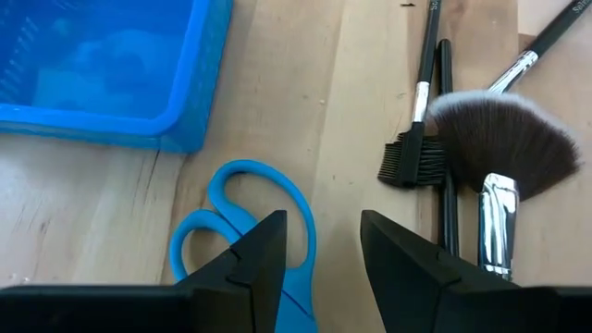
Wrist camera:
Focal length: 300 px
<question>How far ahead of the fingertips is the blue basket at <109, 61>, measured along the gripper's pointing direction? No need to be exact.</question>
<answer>5 cm.</answer>
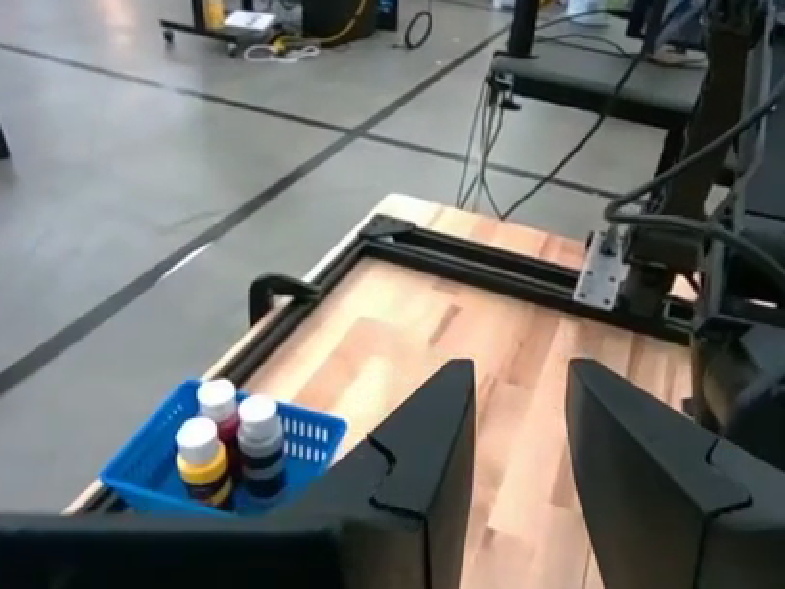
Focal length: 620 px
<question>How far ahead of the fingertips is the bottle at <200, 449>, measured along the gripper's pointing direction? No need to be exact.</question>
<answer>27 cm.</answer>
